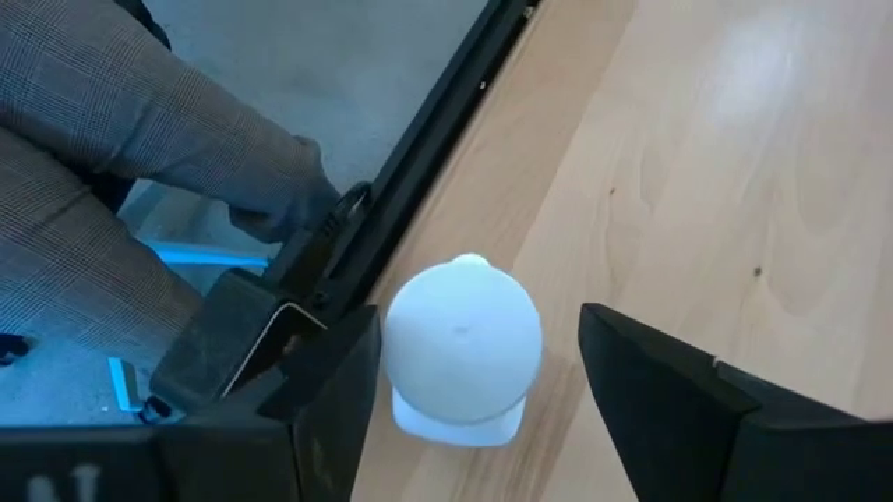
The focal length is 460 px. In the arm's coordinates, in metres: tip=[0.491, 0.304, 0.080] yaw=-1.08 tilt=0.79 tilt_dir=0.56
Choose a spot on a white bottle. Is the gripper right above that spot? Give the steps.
White bottle: at (463, 332)
Going straight down, the gripper lands at: (488, 331)
Error right in the picture ≈ -0.007 m
Error up in the picture ≈ 0.000 m
Picture right, in the arm's axes = (cos(yaw), sin(yaw)) = (cos(-1.08), sin(-1.08)) = (0.471, -0.882)
Picture up, in the arm's axes = (-sin(yaw), cos(yaw)) = (0.882, 0.471)
Move = error right × picture right + error up × picture up = -0.007 × (0.471, -0.882) + 0.000 × (0.882, 0.471) = (-0.003, 0.006) m
Target = tip + move = (0.491, 0.304) + (-0.003, 0.006) = (0.488, 0.310) m
Length of the move = √((-0.003)² + 0.006²) = 0.007 m
Lined up (within 0.02 m)? 0.007 < 0.02, so yes
